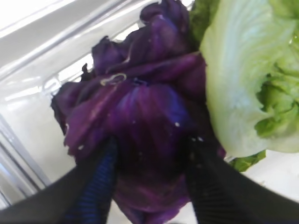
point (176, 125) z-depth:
10.2cm
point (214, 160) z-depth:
9.1cm
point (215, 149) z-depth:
11.3cm
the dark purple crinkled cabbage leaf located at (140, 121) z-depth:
10.2cm
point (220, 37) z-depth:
10.0cm
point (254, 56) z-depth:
10.8cm
